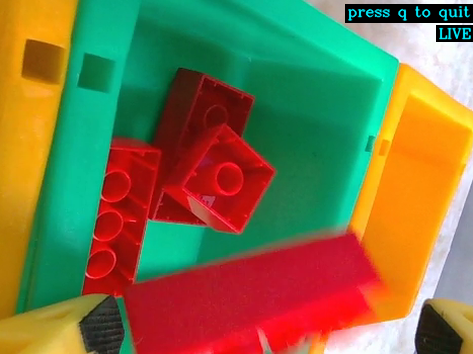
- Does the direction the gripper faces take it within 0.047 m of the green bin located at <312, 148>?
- Yes
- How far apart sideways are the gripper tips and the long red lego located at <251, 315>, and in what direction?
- Left: 0.004 m
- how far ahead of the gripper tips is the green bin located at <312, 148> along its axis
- 0.089 m
